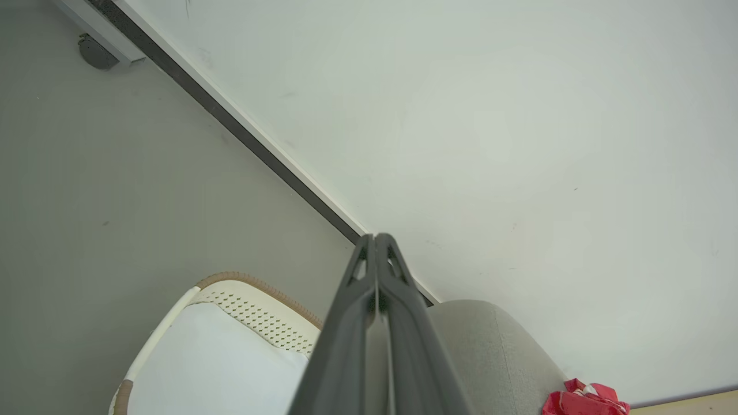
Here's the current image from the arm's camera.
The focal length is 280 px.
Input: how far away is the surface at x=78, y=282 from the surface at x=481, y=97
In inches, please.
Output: 30.1 inches
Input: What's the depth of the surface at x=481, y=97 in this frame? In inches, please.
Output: 23.5 inches
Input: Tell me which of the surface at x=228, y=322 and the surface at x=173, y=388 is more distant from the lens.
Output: the surface at x=228, y=322
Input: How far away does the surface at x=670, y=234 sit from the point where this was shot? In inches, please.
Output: 28.4 inches
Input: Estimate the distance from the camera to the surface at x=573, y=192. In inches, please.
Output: 27.3 inches
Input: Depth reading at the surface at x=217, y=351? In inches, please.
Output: 16.8 inches
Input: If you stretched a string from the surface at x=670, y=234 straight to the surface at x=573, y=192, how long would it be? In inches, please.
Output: 12.6 inches
